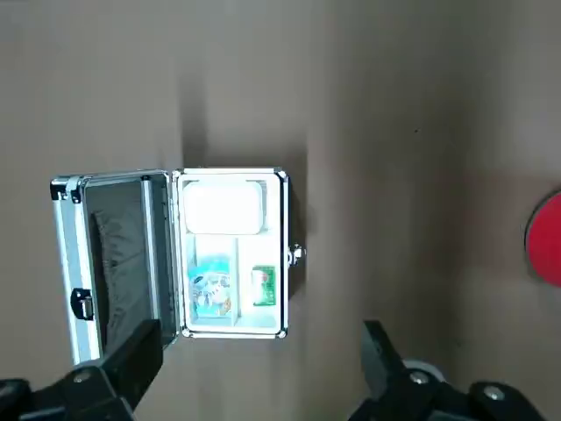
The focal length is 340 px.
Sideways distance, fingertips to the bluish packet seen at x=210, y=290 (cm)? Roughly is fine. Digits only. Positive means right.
-11
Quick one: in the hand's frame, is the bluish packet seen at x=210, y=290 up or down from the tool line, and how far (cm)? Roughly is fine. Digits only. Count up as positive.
-11
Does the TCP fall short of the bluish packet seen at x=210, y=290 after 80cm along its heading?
No.
